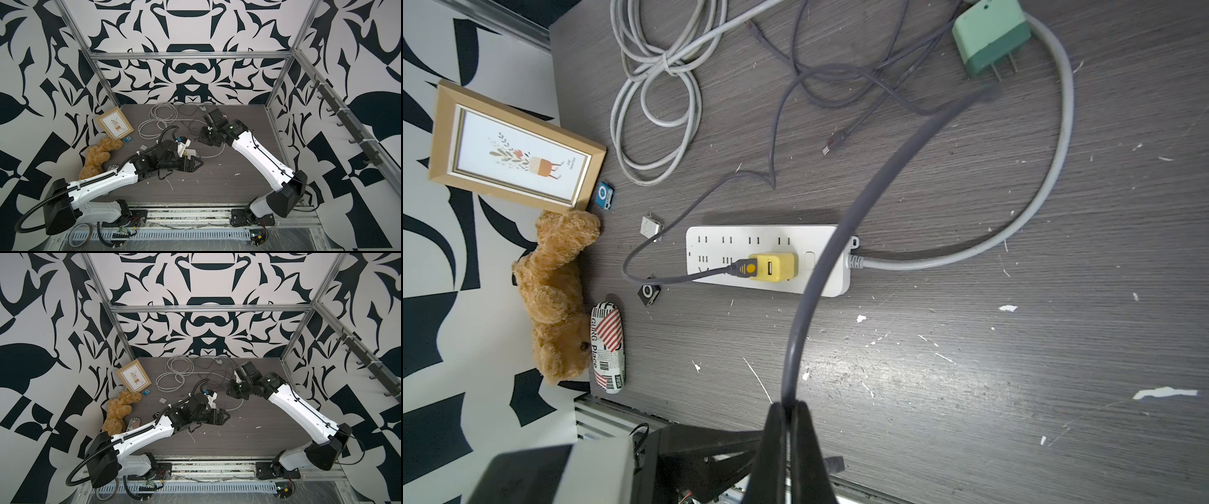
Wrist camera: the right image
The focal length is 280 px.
(1) Okay, how far behind the surface at (692, 268) does the surface at (509, 30) sit? (Unit: centimeters) Digits only.
Solution: 14.6
(2) What's the distance to the surface at (999, 357) from the camera position? (Unit: centimeters) Digits only.
Solution: 26.4
(3) Please compute the straight-line distance between the surface at (807, 478) and the surface at (509, 30). (Unit: centimeters) Digits only.
Solution: 85.4
(4) Relative to the camera, is the surface at (976, 83) nearer than the surface at (685, 102)?
Solution: Yes
